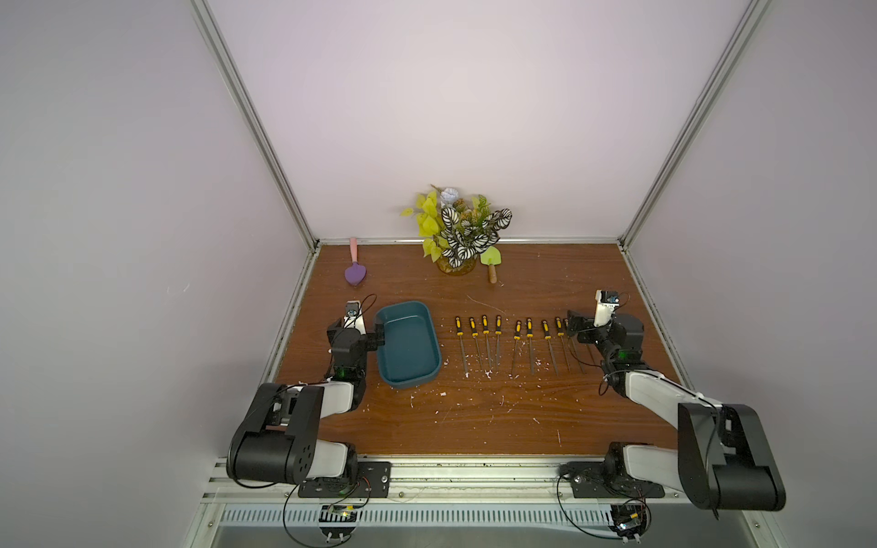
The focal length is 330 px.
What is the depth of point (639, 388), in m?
0.614
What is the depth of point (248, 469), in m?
0.428
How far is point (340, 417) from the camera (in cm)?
84.8
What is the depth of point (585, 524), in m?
0.703
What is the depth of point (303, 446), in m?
0.444
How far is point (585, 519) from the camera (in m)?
0.706
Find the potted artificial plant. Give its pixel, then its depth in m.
(454, 231), 0.901 m
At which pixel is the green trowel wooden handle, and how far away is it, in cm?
(492, 257), 119.3 cm
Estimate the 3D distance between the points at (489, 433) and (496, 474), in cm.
8.6
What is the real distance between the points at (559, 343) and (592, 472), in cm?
33.0
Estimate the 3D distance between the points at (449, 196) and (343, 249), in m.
0.481
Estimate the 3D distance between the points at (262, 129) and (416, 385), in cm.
83.1
